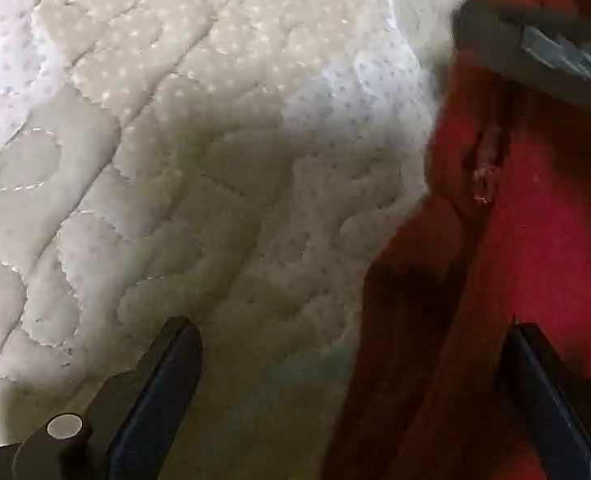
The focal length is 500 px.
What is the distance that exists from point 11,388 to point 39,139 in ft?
0.201

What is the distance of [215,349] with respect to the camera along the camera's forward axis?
0.126m

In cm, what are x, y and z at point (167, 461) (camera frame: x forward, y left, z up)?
(11.5, 3.3, -5.6)

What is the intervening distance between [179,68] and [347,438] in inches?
4.44

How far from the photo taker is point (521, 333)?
0.350 feet

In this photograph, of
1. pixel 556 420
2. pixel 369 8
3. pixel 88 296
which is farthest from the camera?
pixel 369 8

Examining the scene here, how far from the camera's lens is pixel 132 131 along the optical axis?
12.5cm

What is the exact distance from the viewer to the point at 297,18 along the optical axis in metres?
0.151

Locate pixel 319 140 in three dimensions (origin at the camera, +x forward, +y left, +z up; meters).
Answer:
(0.148, -0.007, 0.030)

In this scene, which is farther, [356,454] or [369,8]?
[369,8]

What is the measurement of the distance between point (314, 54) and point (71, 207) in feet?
0.286

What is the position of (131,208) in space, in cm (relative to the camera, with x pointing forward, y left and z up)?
(12.3, 4.2, 0.8)

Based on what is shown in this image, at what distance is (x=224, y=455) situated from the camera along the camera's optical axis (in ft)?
0.396

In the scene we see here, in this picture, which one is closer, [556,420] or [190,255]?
[556,420]

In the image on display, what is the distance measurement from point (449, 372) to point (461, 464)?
26 mm

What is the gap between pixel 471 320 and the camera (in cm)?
11.6

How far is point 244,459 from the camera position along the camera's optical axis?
0.401 feet

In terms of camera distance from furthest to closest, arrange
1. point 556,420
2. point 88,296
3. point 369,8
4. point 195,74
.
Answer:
point 369,8, point 195,74, point 88,296, point 556,420

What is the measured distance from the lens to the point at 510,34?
10.2 centimetres

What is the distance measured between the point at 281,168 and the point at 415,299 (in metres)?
0.053

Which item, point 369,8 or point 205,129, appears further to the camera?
point 369,8

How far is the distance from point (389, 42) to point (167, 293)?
4.41 inches

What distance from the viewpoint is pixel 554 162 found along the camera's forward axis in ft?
0.453
